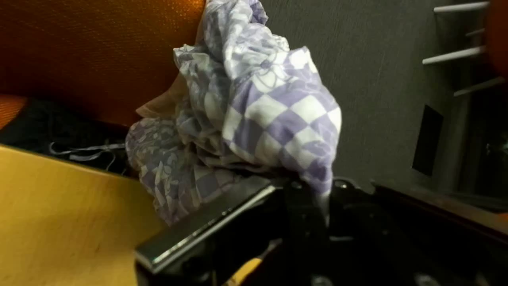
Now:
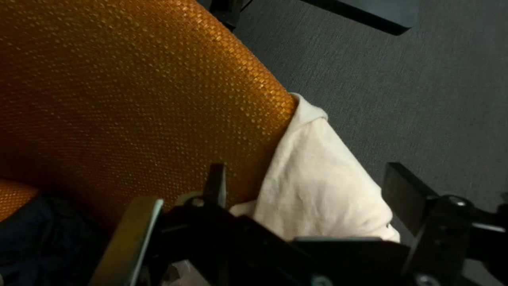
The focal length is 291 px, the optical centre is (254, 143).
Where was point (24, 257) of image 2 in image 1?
[41, 142]
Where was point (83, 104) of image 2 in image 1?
[62, 17]
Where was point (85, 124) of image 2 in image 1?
[66, 33]
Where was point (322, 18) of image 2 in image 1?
out of view
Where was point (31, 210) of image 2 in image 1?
[30, 111]
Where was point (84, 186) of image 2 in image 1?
[71, 83]
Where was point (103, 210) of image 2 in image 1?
[90, 99]
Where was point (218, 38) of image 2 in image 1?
out of view
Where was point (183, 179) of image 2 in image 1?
[145, 61]
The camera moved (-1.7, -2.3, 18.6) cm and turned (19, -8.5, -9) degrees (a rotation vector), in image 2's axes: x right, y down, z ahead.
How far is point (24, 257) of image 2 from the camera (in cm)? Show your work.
Match in image 1: (41, 142)
Lens distortion: small
Without the rotation = (41, 142) rotated by (-19, 8.5, 9) degrees = (91, 208)
Shift in x = 91 - 24 = 67 px
Pixels from centre = 91 - 254 = -163 px
Depth = (focal length * move right - pixels from centre * move ahead) / shift = (291 * (-1.7) - (-163) * 18.6) / 67 = (-494.7 - (-3031.8)) / 67 = 2537.1 / 67 = 37.9 cm
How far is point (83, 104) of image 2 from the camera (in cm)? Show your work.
Match in image 1: (62, 17)
Lens distortion: small
Without the rotation = (62, 17) rotated by (-19, 8.5, 9) degrees = (143, 105)
Shift in x = 143 - 83 = 60 px
Pixels from centre = 143 - 254 = -111 px
Depth = (focal length * move right - pixels from centre * move ahead) / shift = (291 * (-1.7) - (-111) * 18.6) / 60 = (-494.7 - (-2064.6)) / 60 = 1569.9 / 60 = 26.2 cm
